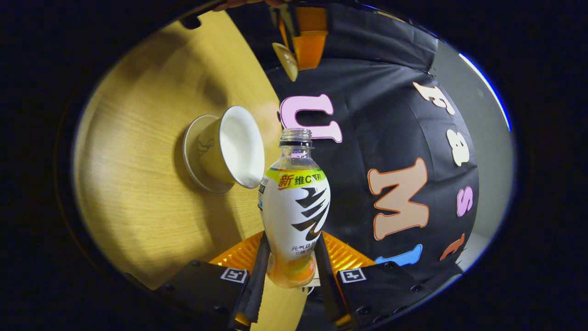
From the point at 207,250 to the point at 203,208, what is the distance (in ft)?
0.154

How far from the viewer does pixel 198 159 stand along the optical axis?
0.338ft

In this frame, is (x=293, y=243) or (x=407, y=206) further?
(x=407, y=206)

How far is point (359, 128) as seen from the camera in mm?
625

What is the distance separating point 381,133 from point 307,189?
2.218 ft

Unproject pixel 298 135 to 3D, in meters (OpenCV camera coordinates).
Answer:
(0.003, -0.032, 0.118)

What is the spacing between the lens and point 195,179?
0.095m

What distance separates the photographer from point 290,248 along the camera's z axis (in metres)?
0.105

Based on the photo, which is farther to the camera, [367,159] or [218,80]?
[367,159]

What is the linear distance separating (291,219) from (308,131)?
3.19 inches

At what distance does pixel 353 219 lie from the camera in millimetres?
561

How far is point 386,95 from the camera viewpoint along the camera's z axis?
1.995 ft

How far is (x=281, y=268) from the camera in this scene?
114mm

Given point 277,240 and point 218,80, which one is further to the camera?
point 218,80

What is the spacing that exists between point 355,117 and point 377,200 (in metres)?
0.455

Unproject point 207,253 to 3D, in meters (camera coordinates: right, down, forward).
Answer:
(-0.079, 0.087, 0.093)

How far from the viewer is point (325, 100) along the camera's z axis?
2.187ft
